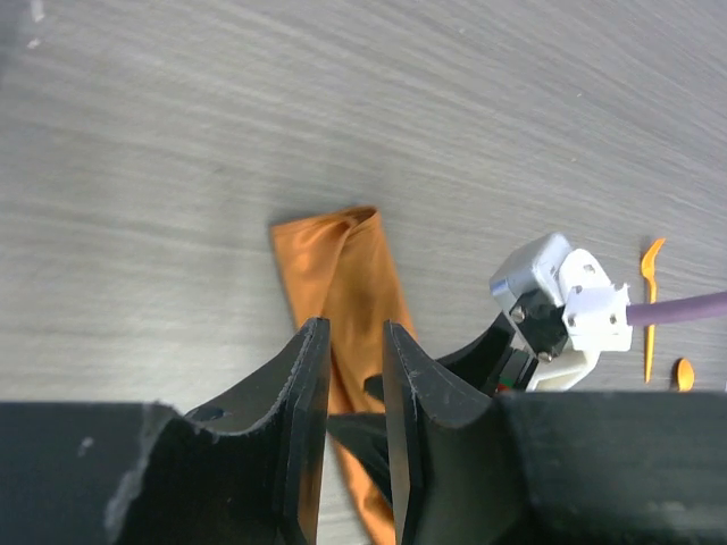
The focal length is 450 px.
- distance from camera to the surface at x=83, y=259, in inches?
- 10.1 in
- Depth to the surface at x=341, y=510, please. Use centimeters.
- 35.3 cm
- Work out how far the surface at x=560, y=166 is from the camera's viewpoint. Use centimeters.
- 43.6 cm
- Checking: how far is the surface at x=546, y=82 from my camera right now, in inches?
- 16.4 in
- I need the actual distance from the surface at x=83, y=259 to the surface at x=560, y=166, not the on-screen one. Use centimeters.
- 41.0 cm
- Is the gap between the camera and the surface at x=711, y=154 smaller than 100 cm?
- Yes
